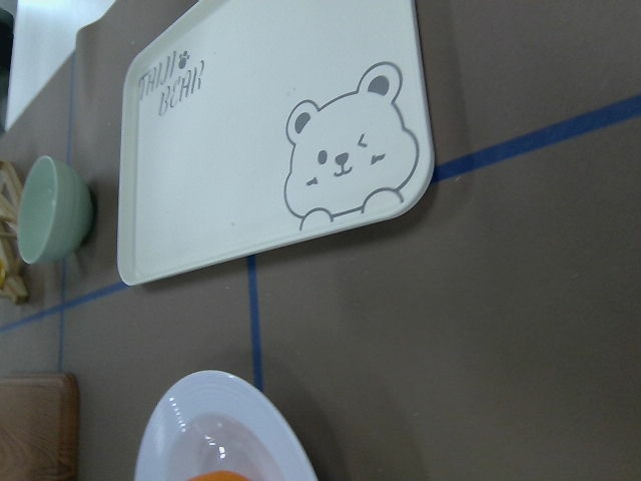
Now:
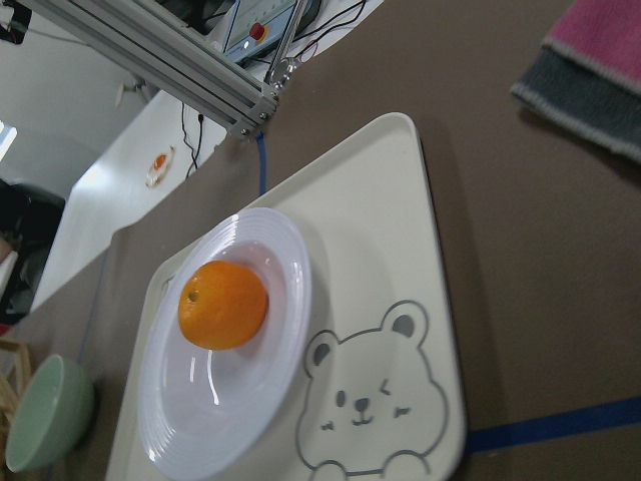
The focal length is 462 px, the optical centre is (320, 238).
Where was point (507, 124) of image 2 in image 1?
out of view
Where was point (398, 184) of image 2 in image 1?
out of view
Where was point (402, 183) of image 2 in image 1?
out of view
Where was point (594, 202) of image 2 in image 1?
out of view
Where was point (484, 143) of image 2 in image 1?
out of view
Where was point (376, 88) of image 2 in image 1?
out of view
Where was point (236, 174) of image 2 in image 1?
out of view
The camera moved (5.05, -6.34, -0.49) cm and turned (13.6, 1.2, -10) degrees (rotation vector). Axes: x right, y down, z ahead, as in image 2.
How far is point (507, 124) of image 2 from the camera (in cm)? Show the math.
Same point in image 1: out of view, so can't triangulate
Depth ≈ 28.7 cm
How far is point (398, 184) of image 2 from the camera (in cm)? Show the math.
Same point in image 1: out of view, so can't triangulate
Depth ≈ 32.2 cm
